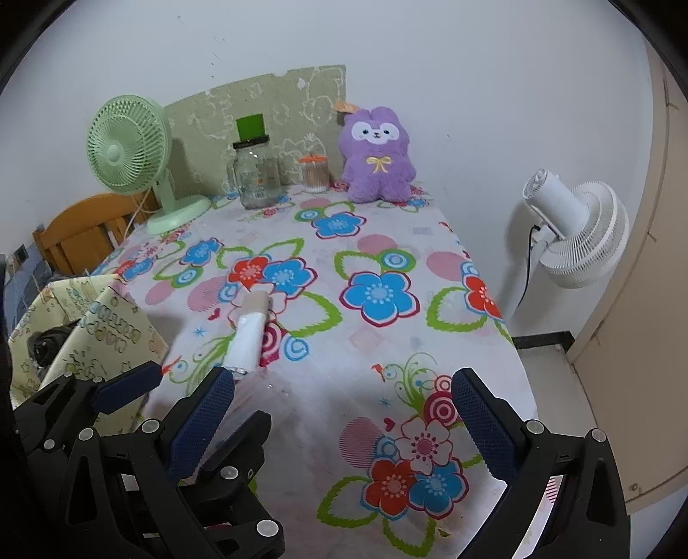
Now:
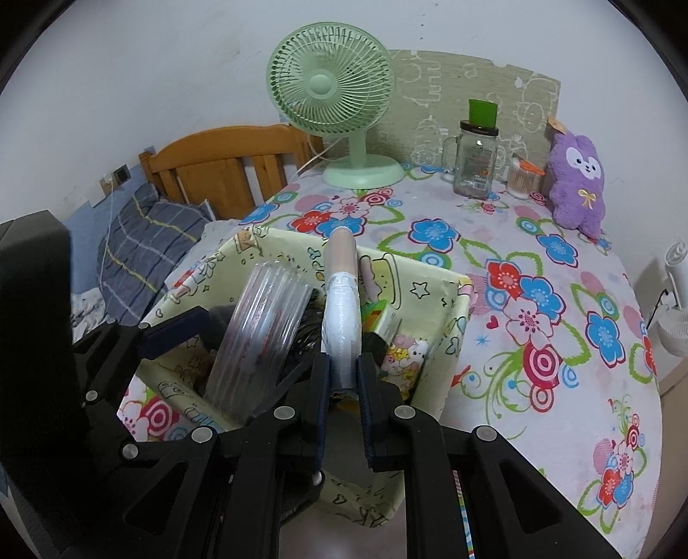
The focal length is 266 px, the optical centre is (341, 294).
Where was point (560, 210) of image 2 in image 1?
[351, 187]
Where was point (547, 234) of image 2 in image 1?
[329, 215]
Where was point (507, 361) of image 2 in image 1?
[217, 346]
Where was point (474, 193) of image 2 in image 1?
[259, 203]
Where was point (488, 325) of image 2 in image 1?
[210, 317]
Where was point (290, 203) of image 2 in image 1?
[117, 258]
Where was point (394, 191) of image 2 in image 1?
[191, 225]
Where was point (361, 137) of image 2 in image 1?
[167, 185]
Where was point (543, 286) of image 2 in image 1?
[292, 265]
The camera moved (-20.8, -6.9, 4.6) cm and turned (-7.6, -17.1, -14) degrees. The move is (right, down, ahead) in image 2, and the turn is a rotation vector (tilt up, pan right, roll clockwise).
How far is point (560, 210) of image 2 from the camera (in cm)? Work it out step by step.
Match in image 1: (351, 187)
Lens distortion: too large to triangulate
Depth ≈ 34.9 cm
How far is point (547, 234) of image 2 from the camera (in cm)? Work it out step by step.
Match in image 1: (329, 215)
Lens distortion: too large to triangulate
Depth ≈ 34.3 cm
